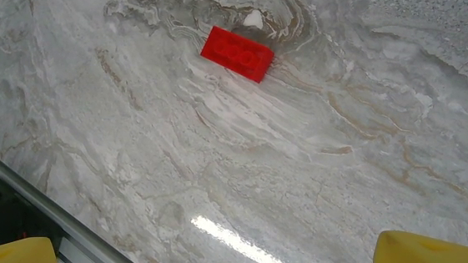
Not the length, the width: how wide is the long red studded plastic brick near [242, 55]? roughly 31 mm
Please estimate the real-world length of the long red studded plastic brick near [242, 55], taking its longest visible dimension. roughly 66 mm
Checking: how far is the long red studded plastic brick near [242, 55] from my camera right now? roughly 300 mm
